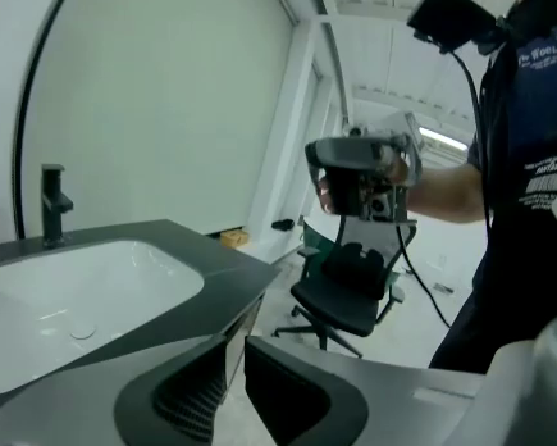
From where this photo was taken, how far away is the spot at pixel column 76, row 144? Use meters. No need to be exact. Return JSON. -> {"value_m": 0.38}
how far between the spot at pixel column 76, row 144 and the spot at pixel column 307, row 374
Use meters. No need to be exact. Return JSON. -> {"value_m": 0.77}
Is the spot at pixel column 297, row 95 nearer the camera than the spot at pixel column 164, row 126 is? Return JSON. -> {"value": false}
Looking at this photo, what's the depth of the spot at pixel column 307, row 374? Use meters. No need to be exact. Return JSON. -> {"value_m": 0.07}
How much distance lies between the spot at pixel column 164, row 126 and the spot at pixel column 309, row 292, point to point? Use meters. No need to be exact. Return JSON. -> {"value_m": 1.12}
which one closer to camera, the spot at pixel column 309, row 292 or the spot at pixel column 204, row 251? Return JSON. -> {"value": "spot at pixel column 204, row 251"}
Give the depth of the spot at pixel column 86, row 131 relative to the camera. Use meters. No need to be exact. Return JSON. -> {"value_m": 0.40}
